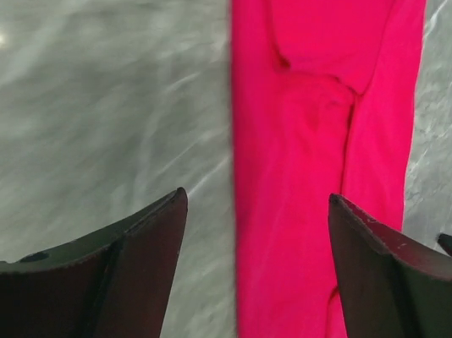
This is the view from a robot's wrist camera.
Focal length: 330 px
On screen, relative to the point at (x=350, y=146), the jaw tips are lower.
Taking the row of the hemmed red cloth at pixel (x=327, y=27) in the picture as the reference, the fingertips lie below it.
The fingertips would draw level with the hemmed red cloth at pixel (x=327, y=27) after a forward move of 19.2 centimeters.
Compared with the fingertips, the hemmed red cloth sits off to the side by 5.4 centimeters right.
